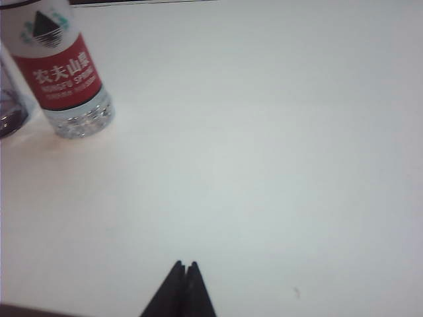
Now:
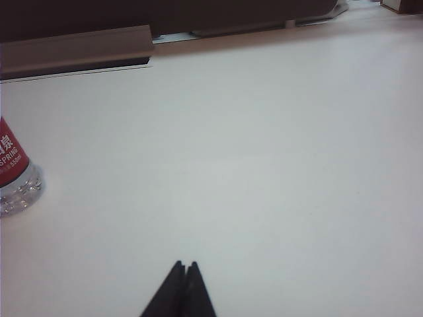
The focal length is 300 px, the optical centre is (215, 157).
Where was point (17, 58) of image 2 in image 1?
out of view
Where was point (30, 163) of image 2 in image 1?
[103, 87]
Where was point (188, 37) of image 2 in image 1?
out of view
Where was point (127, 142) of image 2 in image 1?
[197, 79]
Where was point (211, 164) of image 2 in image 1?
[290, 112]
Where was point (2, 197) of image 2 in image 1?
[73, 118]
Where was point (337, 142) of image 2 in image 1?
out of view
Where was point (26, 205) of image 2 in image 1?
[96, 129]
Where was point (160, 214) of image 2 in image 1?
[234, 157]
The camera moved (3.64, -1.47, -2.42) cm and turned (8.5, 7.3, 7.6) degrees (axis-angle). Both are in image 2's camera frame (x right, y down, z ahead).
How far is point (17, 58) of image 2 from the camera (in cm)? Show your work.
In image 1: out of view, so can't triangulate
Estimated depth ≈ 69.3 cm
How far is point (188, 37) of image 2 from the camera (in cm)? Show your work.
In image 1: out of view, so can't triangulate
Estimated depth ≈ 73.4 cm
